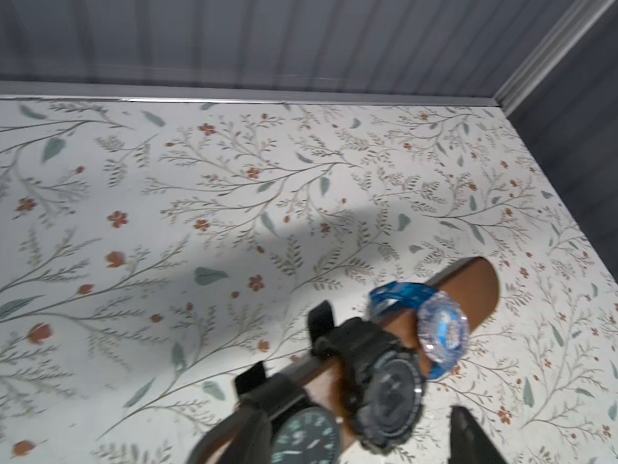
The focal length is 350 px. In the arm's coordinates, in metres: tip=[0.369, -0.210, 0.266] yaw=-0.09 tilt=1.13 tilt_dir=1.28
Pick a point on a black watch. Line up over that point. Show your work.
Black watch: at (382, 375)
Where the gripper would land: (278, 454)
Offset right in the picture: about 0.049 m
Offset up in the picture: about 0.035 m
Picture right, in the arm's axes = (cos(yaw), sin(yaw)) = (cos(-0.09), sin(-0.09)) = (0.996, -0.090)
Picture up, in the arm's axes = (-sin(yaw), cos(yaw)) = (0.090, 0.996)
Move = offset right * picture right + offset up * picture up = 0.049 * (0.996, -0.090) + 0.035 * (0.090, 0.996) = (0.052, 0.030) m
Goal = tip + move = (0.369, -0.210) + (0.052, 0.030) = (0.421, -0.180) m
Length of the move = sqrt(0.052^2 + 0.030^2) = 0.060 m
Lined up to begin with (within 0.02 m)? 0.060 >= 0.02, so no
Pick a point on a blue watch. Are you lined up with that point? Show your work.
Blue watch: at (442, 327)
Where the gripper would land: (278, 454)
Offset right in the picture: about 0.093 m
Offset up in the picture: about 0.067 m
Picture right, in the arm's axes = (cos(yaw), sin(yaw)) = (cos(-0.09), sin(-0.09)) = (0.996, -0.090)
Picture up, in the arm's axes = (-sin(yaw), cos(yaw)) = (0.090, 0.996)
Move = offset right * picture right + offset up * picture up = 0.093 * (0.996, -0.090) + 0.067 * (0.090, 0.996) = (0.099, 0.058) m
Goal = tip + move = (0.369, -0.210) + (0.099, 0.058) = (0.468, -0.152) m
Length of the move = sqrt(0.099^2 + 0.058^2) = 0.115 m
Lined up (within 0.02 m)? 0.115 >= 0.02, so no
